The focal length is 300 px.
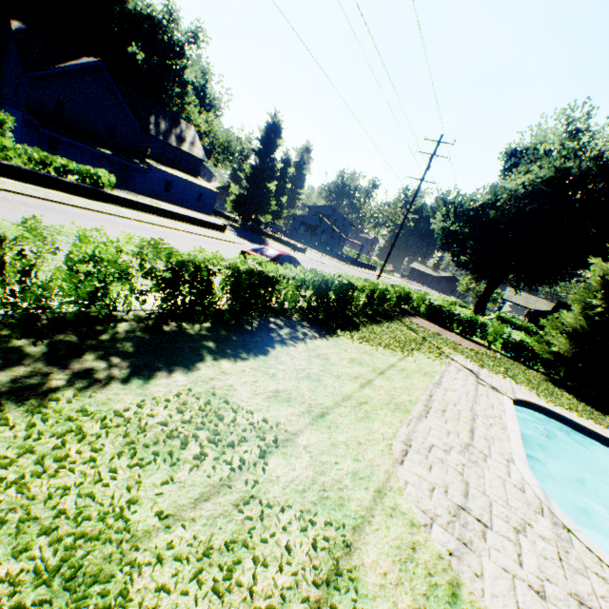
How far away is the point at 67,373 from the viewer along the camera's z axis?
4477 millimetres

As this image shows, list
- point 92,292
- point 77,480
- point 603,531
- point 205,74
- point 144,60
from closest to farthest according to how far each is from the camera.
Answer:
1. point 77,480
2. point 92,292
3. point 603,531
4. point 144,60
5. point 205,74

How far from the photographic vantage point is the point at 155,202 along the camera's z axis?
32.5 metres

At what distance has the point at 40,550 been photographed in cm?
251

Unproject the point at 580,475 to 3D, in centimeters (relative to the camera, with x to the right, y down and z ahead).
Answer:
(1124, 695, 1238)

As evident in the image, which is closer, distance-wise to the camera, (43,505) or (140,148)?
(43,505)

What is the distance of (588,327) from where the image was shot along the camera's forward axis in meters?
17.8

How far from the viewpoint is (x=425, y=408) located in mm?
8078

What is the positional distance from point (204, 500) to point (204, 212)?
4478cm

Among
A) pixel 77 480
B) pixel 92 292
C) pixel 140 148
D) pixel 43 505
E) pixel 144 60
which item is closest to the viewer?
pixel 43 505

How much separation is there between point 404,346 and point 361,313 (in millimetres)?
3919

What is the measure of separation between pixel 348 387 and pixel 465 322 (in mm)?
19763

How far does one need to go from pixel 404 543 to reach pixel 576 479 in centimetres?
1367

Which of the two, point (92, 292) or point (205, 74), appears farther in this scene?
point (205, 74)

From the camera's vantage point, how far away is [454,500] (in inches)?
198

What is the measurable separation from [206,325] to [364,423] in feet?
14.8

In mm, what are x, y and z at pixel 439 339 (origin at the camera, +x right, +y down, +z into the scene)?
(7980, 2058, 18047)

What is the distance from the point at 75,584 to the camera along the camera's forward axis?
91.8 inches

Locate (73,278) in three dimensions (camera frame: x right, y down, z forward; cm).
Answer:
(-369, -42, 487)

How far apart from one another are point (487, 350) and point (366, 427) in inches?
741

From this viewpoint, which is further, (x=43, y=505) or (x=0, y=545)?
(x=43, y=505)

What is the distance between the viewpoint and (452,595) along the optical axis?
3477 millimetres

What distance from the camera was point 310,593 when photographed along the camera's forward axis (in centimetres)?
296
